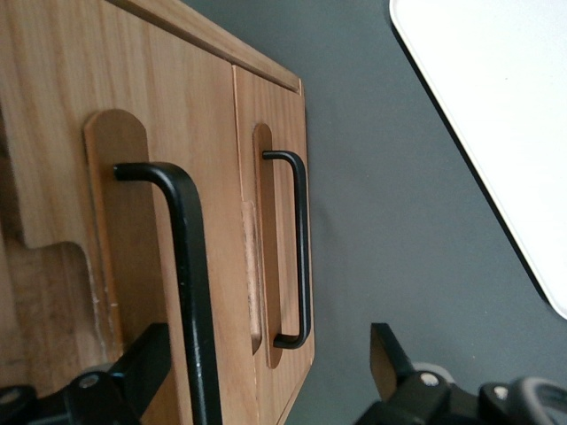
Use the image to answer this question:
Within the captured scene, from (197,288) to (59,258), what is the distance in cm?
4.6

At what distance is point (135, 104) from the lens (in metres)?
0.141

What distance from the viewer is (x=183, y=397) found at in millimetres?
164

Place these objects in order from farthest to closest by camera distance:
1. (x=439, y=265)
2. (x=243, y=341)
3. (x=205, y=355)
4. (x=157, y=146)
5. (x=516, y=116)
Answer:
(x=439, y=265) → (x=516, y=116) → (x=243, y=341) → (x=157, y=146) → (x=205, y=355)

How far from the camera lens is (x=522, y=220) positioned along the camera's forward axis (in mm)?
335

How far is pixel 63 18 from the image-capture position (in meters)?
0.112

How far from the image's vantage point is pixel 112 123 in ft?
0.418

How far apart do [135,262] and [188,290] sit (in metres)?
0.030

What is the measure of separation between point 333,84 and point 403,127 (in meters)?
0.089

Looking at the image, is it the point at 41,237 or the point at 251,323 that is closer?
the point at 41,237

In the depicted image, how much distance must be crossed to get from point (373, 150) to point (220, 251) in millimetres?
230

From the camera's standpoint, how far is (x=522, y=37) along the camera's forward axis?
0.309 m

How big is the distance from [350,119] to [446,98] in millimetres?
98

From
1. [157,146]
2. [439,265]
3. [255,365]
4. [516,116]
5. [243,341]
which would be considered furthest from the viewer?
[439,265]

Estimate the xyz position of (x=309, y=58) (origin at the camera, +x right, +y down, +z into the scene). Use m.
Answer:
(0.025, -0.172, 0.378)

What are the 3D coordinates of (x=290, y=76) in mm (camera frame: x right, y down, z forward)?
(3, -133, 331)

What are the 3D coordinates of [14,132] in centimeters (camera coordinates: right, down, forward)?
(-8.0, -2.4, 9.9)

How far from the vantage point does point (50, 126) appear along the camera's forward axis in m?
0.108

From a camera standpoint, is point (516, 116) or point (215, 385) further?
point (516, 116)

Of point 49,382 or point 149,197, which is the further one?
point 149,197

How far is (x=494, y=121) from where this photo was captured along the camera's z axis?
328 mm

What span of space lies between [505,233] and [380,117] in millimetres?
174

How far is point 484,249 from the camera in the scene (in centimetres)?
35.3
